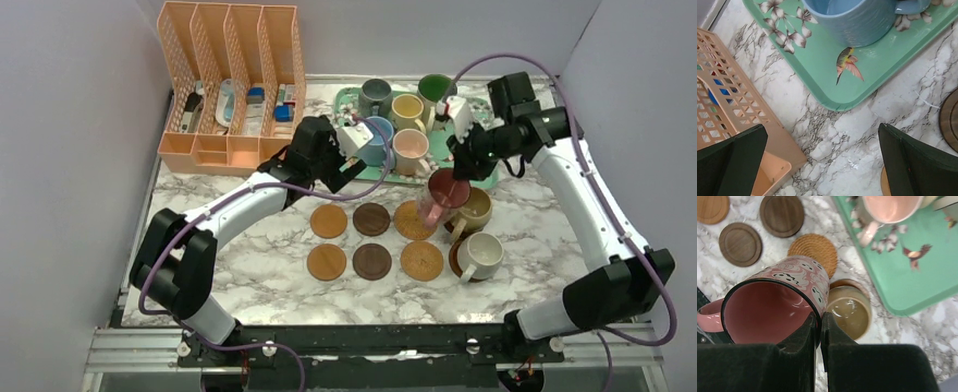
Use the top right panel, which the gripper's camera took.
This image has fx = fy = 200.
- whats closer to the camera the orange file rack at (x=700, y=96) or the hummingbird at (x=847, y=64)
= hummingbird
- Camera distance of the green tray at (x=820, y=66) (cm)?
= 29.2
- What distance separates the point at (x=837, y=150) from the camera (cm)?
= 27.7
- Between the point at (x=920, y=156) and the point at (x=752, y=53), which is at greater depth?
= point at (x=752, y=53)
